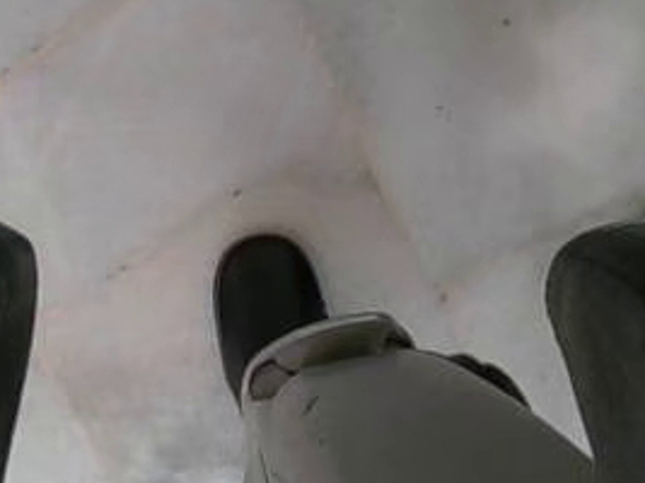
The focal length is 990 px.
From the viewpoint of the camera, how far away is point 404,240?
25.80 inches

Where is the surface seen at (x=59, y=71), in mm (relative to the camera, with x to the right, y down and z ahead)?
(-169, -110, 615)

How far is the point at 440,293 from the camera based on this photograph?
663 mm

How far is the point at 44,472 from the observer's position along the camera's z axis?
0.651 m

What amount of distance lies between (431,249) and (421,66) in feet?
0.395

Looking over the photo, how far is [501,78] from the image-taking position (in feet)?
2.125

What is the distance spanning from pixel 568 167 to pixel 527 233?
0.165ft

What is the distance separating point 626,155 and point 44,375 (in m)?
0.411

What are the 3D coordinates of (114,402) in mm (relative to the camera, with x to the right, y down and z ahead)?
(-139, 106, 649)

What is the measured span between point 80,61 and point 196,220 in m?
0.127

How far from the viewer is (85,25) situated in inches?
24.12

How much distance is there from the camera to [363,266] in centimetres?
65.5

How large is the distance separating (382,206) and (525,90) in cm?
11.9

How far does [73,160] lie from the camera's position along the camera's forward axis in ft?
2.049

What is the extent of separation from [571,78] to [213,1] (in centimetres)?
23.8

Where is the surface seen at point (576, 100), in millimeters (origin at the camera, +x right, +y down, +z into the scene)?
(164, -93, 656)

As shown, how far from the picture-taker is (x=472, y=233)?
660 mm

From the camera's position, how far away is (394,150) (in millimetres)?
646
